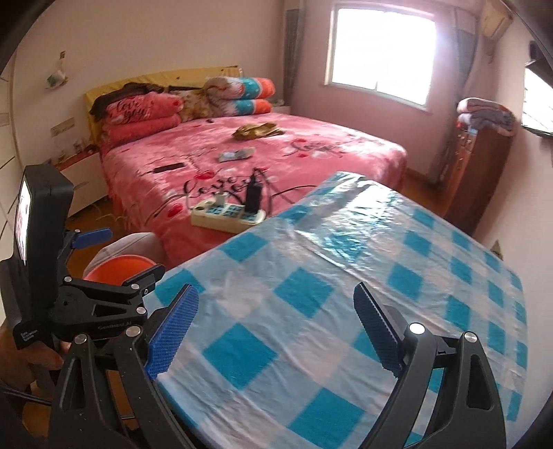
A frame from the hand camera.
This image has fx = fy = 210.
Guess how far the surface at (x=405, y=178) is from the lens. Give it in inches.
82.5 inches.
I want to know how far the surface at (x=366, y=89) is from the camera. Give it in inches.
83.7 inches.
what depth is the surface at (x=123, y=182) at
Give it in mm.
793 millimetres.
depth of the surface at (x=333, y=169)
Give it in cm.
78.6 centimetres.
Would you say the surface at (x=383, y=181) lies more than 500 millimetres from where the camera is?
Yes.
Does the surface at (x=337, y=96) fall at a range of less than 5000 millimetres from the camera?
Yes.
